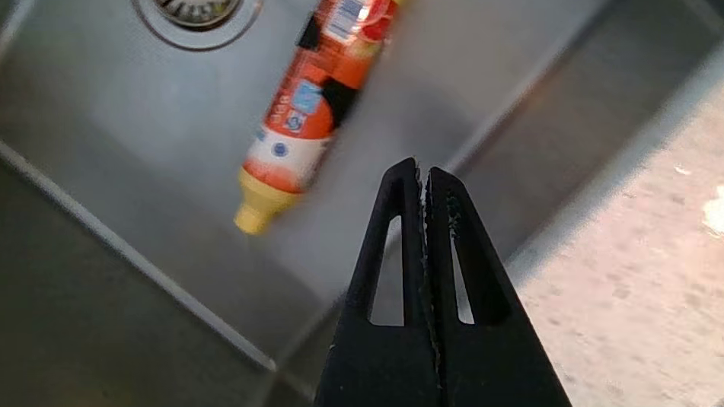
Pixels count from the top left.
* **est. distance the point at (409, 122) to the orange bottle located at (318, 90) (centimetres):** 8.6
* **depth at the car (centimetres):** Not in view
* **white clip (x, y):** Not in this picture
